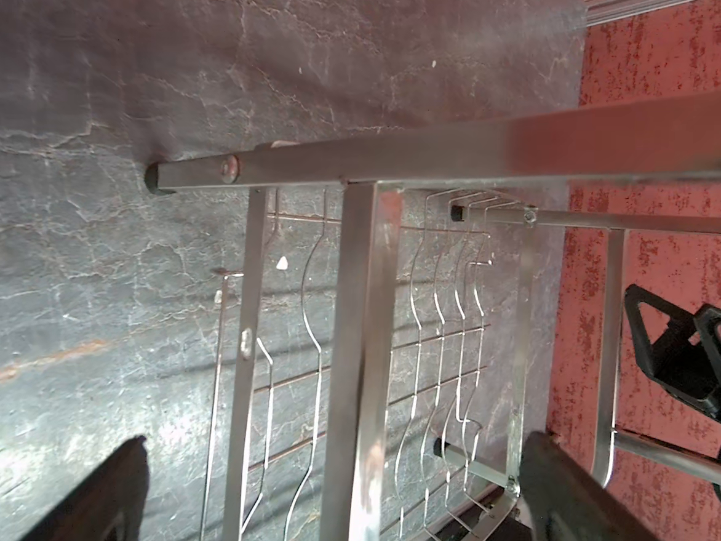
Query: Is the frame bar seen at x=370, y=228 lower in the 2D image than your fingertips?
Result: No.
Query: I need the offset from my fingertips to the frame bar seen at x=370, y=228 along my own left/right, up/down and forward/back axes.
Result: It needs 1 centimetre right, 3 centimetres up and 4 centimetres forward.
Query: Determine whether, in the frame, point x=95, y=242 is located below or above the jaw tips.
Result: Point x=95, y=242 appears above the jaw tips in the frame.
